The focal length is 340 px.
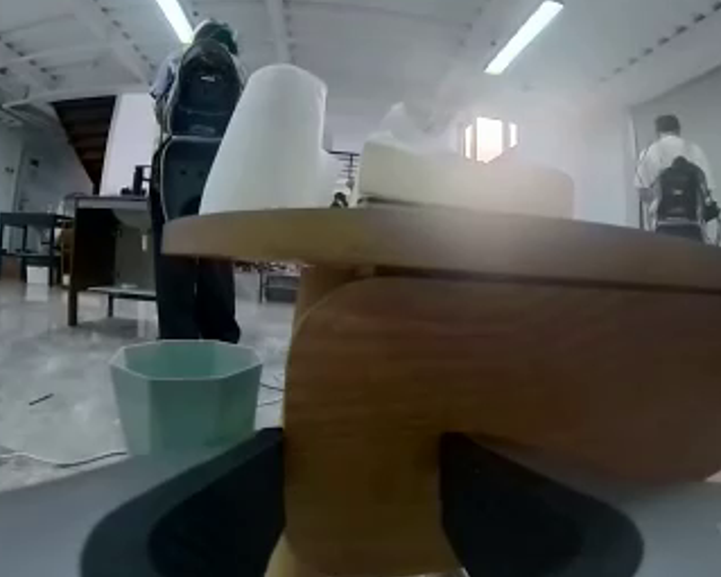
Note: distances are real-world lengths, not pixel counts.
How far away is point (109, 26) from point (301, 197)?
4498 mm

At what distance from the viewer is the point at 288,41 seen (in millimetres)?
3203

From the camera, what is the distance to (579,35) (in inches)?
102.25

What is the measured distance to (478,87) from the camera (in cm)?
391.8

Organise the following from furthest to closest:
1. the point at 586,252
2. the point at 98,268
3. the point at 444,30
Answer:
the point at 444,30, the point at 98,268, the point at 586,252

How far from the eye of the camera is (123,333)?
1.705 metres

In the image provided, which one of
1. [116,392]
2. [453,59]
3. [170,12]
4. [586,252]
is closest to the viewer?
[586,252]

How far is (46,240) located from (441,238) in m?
4.849

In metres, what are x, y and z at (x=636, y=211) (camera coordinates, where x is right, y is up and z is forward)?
(3.110, 0.831, 3.170)

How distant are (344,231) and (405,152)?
7.11 inches

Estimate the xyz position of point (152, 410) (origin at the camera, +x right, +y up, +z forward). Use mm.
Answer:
(-262, -157, 384)

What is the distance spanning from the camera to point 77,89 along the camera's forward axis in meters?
3.489

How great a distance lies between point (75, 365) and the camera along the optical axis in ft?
3.645

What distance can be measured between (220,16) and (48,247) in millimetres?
3248

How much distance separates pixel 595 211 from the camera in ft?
12.367

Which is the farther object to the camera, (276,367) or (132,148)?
(132,148)

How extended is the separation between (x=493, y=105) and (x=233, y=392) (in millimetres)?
4968

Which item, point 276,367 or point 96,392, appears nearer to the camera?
point 96,392

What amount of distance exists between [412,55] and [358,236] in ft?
14.142

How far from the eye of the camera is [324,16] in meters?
2.820

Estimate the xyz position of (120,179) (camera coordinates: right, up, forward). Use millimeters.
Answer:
(-3091, 1366, 3741)

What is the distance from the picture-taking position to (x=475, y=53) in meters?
3.206

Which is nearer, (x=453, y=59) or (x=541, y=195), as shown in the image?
(x=541, y=195)
